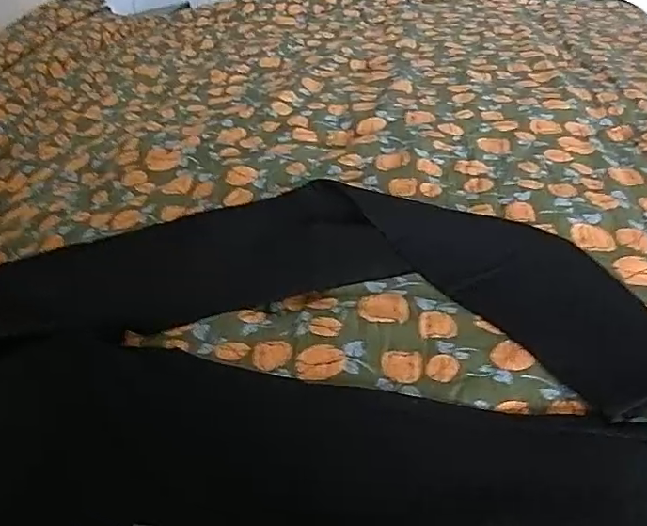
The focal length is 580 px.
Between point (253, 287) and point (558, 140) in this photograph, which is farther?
point (558, 140)

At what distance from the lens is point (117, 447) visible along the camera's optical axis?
438mm

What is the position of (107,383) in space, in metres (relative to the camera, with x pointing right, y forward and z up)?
(-0.201, 0.500, -0.102)

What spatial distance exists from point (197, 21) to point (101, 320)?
1374 mm

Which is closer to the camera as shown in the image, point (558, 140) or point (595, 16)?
point (558, 140)

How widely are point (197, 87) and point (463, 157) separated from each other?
0.68 m

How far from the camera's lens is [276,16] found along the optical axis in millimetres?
1608

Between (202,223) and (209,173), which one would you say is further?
(209,173)

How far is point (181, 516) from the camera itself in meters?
0.38

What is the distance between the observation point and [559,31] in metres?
1.25

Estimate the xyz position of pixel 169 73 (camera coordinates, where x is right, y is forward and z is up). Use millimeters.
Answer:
(-376, 1313, 460)

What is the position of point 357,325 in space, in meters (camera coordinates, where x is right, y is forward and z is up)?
(0.031, 0.520, -0.056)

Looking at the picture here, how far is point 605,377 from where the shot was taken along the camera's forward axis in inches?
16.64

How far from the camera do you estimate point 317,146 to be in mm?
849

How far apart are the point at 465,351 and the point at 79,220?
0.60 meters

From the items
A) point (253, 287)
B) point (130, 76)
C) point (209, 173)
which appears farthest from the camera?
point (130, 76)

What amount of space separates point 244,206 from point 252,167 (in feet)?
0.38

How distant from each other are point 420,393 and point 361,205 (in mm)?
255

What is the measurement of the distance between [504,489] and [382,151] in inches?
21.20

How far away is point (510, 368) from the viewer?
0.45m

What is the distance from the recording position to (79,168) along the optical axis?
0.95m

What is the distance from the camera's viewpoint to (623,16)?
54.76 inches

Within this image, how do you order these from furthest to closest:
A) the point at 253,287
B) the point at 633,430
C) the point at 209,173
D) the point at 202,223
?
the point at 209,173 → the point at 202,223 → the point at 253,287 → the point at 633,430
